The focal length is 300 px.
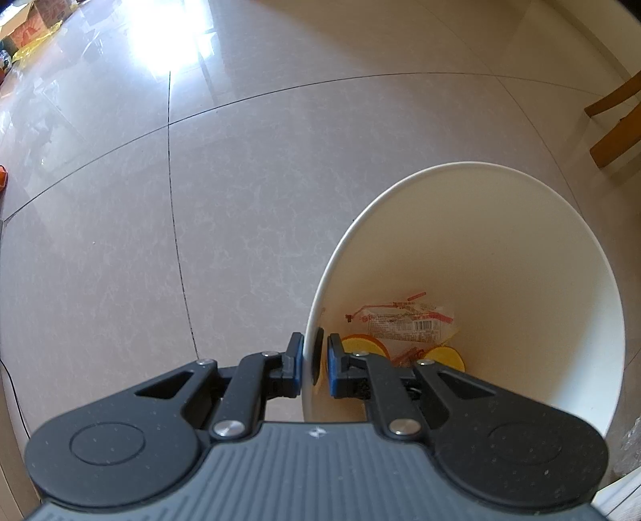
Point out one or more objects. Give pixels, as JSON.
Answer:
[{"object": "bin", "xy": [521, 249]}, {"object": "wrapper", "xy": [405, 320]}]

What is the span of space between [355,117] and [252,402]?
46.5cm

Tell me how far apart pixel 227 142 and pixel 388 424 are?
1.573 ft

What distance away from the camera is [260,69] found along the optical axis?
0.467 m

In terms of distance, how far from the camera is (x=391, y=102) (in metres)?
0.443

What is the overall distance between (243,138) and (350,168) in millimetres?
181

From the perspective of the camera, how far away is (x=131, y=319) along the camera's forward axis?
0.373 metres

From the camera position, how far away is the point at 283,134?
1.411 ft

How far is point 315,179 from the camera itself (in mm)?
412

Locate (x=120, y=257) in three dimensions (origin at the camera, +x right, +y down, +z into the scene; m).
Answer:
(-0.328, -0.026, 0.395)

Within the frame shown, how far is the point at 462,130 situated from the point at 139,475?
0.558 meters

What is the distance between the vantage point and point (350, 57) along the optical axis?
473 millimetres

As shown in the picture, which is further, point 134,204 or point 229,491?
point 134,204

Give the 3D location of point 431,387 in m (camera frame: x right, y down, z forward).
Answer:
(0.031, 0.034, 0.081)

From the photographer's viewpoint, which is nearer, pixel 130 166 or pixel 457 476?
pixel 457 476

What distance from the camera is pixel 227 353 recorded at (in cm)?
36.3

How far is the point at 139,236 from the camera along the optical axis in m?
0.403
